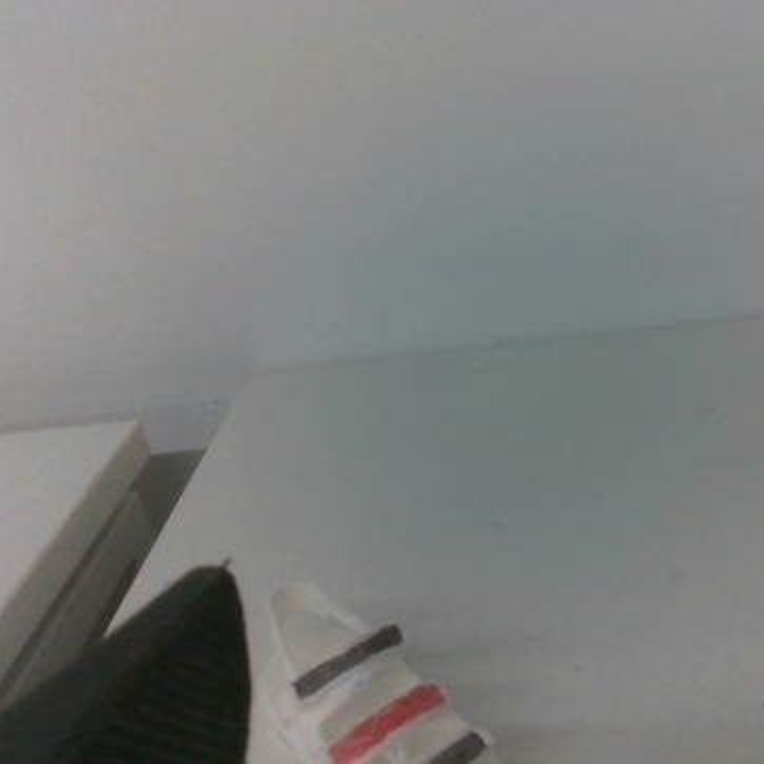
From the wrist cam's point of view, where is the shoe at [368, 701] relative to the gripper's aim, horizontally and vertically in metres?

Centering the claw on the shoe at [368, 701] means moving it 0.047 m left and 0.130 m down.

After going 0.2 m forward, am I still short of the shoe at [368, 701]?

nope

